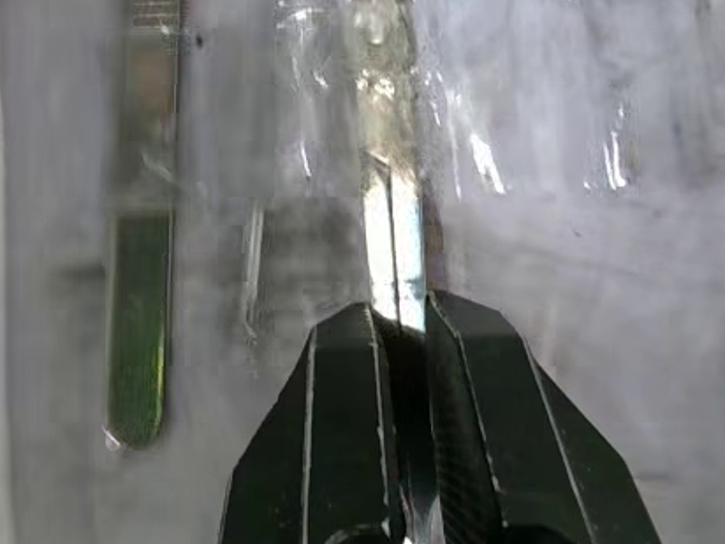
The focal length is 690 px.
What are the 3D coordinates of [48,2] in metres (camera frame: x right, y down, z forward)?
(-0.050, -0.042, 0.105)

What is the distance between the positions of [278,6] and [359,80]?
1.8cm

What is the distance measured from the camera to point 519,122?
0.114m

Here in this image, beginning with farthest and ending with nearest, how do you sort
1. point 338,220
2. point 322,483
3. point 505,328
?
point 338,220 → point 505,328 → point 322,483

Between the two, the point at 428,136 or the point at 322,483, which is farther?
the point at 428,136

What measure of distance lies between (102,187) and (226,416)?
0.134 ft

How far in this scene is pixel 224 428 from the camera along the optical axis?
0.107 m

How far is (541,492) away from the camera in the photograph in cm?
6.2

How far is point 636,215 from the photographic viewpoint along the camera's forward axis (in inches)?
4.55

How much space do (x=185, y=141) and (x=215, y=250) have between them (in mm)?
18

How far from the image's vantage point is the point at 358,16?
11.0cm

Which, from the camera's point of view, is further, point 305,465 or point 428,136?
point 428,136

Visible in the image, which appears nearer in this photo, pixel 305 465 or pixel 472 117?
pixel 305 465

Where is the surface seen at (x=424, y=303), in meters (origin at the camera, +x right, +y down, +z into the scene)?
(0.009, 0.005, 0.106)

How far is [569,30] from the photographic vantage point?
0.115m

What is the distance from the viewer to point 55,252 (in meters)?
0.107

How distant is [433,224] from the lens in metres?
0.110

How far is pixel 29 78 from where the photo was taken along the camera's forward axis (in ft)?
0.347

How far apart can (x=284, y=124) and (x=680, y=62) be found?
0.222 feet

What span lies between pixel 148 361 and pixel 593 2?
94 millimetres

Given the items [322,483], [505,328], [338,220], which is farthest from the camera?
[338,220]

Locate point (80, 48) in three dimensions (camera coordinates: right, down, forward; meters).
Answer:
(-0.045, -0.035, 0.106)
